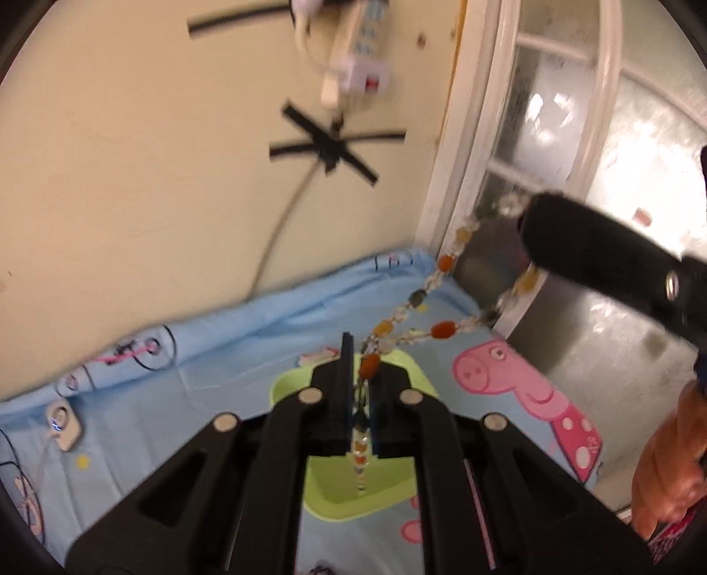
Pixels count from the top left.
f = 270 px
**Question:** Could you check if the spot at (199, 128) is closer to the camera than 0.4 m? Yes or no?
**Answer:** Yes.

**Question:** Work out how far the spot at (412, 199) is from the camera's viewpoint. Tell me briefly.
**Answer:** I'd say 0.518 m.

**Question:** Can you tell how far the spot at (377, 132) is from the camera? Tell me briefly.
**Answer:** It's roughly 0.370 m from the lens.

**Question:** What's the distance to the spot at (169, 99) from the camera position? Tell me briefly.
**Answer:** The camera is 0.177 m from the spot at (169, 99).

